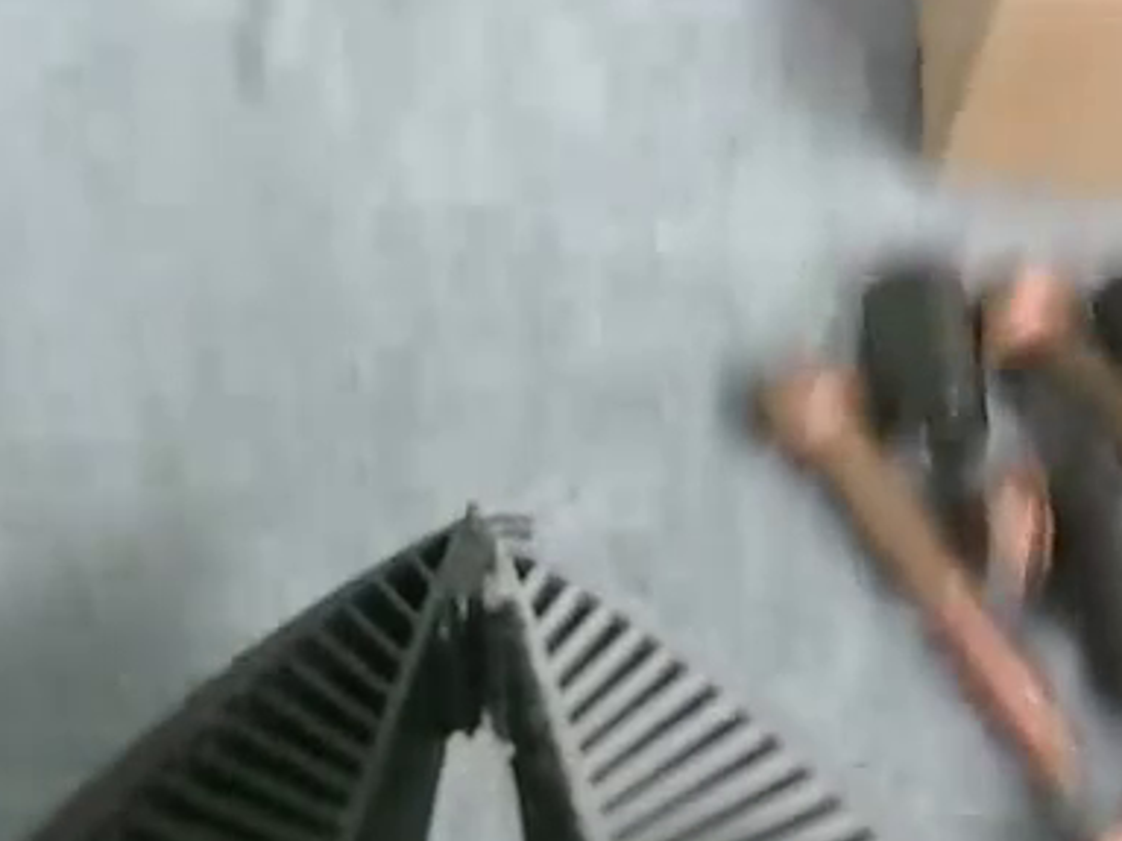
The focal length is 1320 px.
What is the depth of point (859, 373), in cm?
22.5
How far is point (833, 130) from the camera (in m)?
0.252
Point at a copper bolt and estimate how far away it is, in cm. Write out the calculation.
Location: (810, 405)
Edges: (792, 373), (1052, 788)
Apparent size = √((1052 − 792)² + (788 − 373)²) = 490 px
Real size ≈ 7.2 cm
Depth = focal length × real size / apparent size = 1320 × 7.2 / 490 = 19.4 cm
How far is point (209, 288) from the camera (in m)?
0.238
